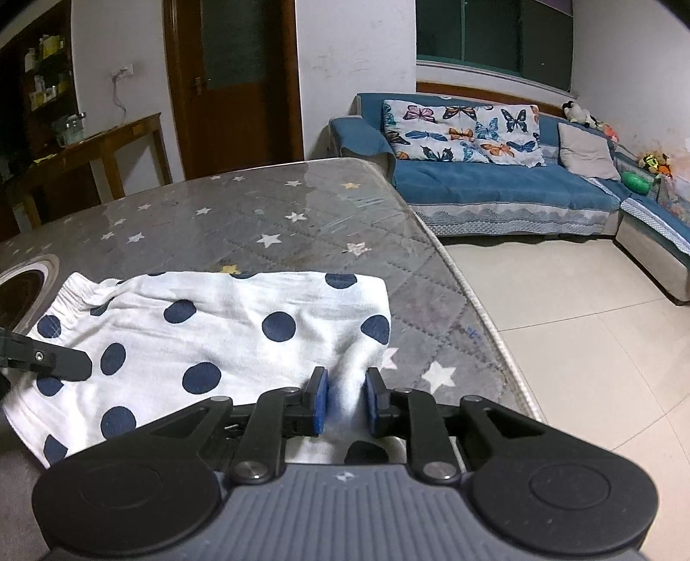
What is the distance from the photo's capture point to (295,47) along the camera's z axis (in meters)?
1.50

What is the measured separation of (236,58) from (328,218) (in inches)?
86.11

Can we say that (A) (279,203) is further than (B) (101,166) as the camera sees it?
No

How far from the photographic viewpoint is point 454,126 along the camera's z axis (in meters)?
1.69

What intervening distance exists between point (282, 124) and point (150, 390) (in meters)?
2.29

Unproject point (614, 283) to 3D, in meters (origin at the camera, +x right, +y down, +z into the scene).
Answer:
(1.481, -0.093, 1.297)

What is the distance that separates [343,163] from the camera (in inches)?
19.31

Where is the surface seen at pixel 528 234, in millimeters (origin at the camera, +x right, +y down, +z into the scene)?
(1081, -386, 1633)

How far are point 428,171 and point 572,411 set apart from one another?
120.3 centimetres

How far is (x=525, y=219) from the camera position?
1450mm

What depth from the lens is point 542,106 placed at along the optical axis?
2.06 m

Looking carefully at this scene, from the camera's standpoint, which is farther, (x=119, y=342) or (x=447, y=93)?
(x=447, y=93)

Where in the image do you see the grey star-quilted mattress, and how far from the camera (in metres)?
[268,215], 0.344 metres

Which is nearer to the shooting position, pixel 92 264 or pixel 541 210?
pixel 92 264

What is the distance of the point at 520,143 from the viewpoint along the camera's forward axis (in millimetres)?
1742

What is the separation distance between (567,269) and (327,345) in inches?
68.33

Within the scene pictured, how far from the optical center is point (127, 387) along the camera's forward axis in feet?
0.42

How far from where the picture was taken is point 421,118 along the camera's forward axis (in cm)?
167.0

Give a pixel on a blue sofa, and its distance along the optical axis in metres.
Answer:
(495, 181), 1.411 metres
